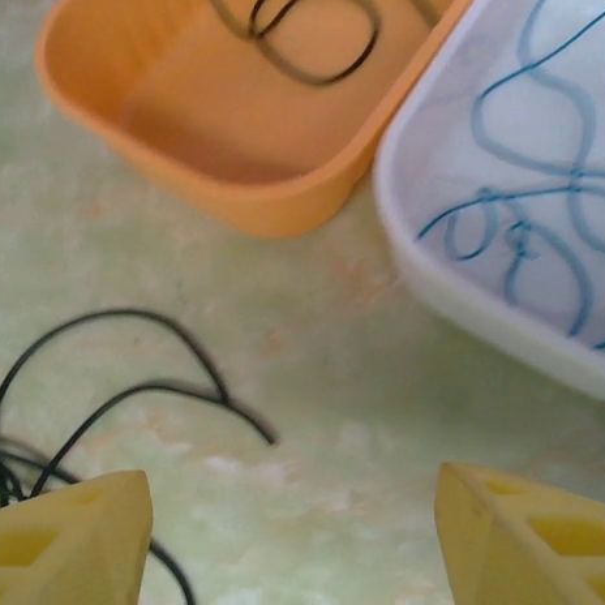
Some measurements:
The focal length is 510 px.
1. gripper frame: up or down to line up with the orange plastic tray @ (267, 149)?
up
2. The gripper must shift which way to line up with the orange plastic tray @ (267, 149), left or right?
left
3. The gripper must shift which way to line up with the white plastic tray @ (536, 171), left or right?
right
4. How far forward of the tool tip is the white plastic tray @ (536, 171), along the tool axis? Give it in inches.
7.2 inches
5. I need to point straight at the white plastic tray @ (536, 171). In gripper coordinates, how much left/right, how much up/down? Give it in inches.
right by 4.8 inches and up by 0.9 inches
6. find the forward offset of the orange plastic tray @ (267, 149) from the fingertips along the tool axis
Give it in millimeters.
206 millimeters
